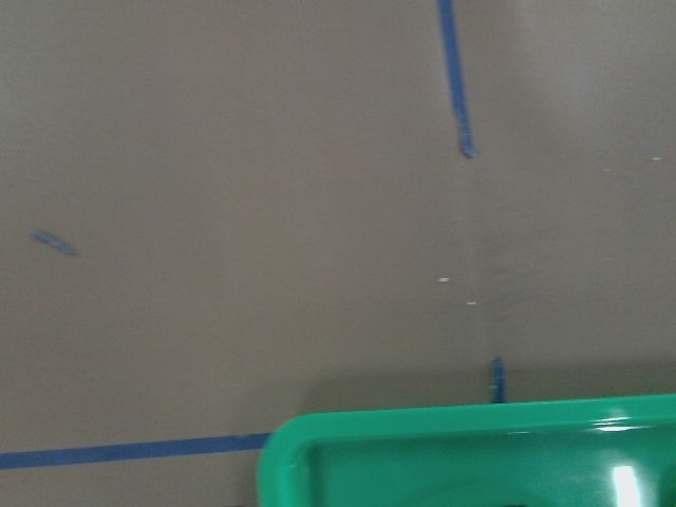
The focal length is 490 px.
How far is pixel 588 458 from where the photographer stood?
314 mm

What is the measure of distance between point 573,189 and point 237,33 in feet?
0.820

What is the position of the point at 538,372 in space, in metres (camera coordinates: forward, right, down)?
(0.319, 0.130, 0.076)

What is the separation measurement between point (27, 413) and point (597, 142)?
41.7 cm

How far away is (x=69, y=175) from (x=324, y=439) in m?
0.238

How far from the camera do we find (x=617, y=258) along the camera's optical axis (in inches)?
12.77

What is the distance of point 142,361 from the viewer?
0.320m

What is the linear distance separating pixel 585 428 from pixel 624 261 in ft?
0.367

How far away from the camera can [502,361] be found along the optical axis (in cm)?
32.0

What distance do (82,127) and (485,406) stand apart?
31.2 cm

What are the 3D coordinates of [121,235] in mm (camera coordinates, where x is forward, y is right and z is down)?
(324, -143, -14)

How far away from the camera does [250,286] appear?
322mm

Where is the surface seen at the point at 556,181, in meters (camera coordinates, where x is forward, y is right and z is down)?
(0.328, 0.146, -0.050)

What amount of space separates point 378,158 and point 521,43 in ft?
0.414

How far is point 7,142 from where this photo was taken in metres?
0.328

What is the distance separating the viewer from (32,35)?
33.3 centimetres

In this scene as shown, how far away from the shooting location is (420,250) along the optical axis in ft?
1.063

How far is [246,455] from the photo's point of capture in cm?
31.6
